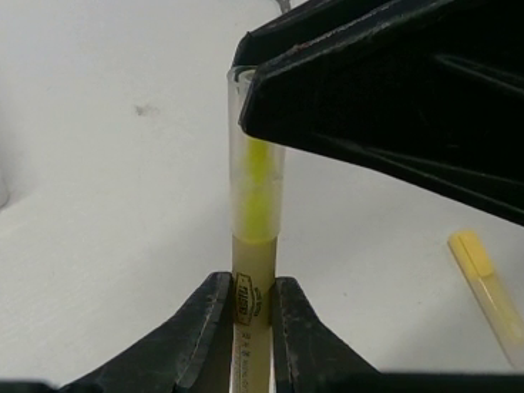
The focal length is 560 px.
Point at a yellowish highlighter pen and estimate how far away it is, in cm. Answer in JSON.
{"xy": [257, 160], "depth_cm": 11.8}
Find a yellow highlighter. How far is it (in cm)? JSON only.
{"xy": [510, 328], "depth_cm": 43.5}
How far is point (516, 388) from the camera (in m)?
0.034
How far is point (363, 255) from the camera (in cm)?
45.9
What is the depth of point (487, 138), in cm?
10.7
